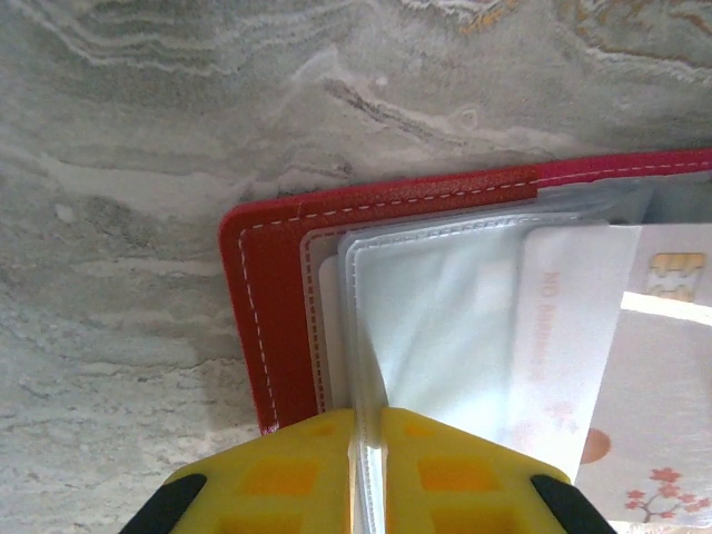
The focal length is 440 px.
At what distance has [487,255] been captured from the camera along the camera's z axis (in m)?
0.079

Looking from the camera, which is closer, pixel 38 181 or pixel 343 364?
pixel 38 181

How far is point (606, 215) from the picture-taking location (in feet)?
0.266

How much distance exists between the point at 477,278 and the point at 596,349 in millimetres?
38

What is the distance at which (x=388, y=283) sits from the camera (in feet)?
0.254

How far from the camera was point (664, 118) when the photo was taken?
0.281 feet

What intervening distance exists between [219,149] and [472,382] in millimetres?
67

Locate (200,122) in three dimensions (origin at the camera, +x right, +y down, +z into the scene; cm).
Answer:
(-2.4, -2.2, 6.5)

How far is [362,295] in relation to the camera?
0.253 ft

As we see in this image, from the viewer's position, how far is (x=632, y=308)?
0.093m

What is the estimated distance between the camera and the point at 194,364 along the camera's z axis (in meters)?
0.085

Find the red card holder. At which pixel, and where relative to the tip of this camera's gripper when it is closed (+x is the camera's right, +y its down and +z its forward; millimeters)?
(273, 317), offset (-17, -26, -13)

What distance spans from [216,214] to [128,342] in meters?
0.030

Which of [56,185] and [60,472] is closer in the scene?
[56,185]

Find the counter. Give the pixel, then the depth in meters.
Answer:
(156,122), 0.064 meters

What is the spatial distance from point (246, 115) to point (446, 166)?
0.036 m

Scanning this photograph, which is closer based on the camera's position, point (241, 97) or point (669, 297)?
point (241, 97)

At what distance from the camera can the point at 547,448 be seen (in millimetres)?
111

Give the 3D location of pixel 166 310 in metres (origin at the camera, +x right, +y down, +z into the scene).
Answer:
(-0.035, 0.008, 0.078)
